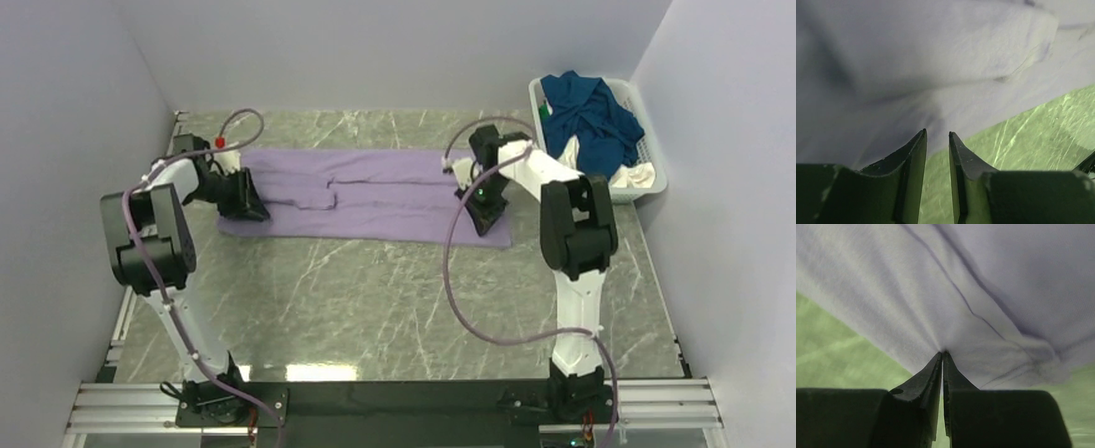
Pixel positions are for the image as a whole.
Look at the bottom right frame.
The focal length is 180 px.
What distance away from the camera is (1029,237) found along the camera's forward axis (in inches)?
3.21

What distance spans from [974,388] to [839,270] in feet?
0.348

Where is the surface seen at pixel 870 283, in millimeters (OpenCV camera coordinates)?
(-50, -33, 117)

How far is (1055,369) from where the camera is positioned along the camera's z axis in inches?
5.27

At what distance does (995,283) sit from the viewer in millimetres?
102

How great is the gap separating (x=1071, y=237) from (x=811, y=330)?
0.193m

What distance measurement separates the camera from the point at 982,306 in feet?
0.370

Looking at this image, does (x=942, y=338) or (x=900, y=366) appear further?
(x=900, y=366)

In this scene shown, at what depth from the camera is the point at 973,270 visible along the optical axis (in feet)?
0.323

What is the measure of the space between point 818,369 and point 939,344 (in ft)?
0.508

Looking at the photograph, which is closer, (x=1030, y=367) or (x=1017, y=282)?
(x=1017, y=282)

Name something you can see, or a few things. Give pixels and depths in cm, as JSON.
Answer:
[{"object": "lilac cloth", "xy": [982, 279], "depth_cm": 10.1}]

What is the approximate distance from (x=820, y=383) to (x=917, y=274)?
0.211 metres

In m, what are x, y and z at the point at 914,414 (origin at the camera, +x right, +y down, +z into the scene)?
(-0.009, 0.022, 0.050)

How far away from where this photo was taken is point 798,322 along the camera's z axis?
0.502 feet

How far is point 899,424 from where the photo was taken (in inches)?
1.64

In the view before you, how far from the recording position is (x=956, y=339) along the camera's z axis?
13.4 centimetres

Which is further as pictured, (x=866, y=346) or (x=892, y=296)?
(x=866, y=346)
